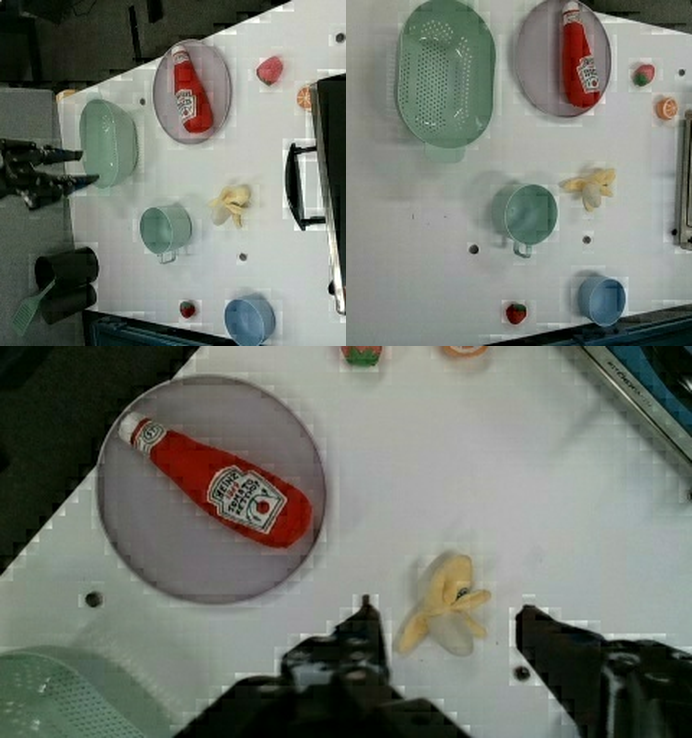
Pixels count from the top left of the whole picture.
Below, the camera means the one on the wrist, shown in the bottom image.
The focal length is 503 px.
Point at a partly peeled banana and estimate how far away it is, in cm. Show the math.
Pixel: (448, 604)
Edge pixels: (420, 598), (485, 630)
Apparent size = √((485 - 420)² + (630 - 598)²) = 72 px
Physical size ≈ 7.8 cm
Depth = focal length · physical size / apparent size = 503 · 7.8 / 72 = 54.5 cm
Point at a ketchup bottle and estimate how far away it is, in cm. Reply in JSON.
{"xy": [217, 493], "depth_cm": 49.8}
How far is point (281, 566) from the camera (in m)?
0.55
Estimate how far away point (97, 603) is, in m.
0.56
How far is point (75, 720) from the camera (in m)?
0.52
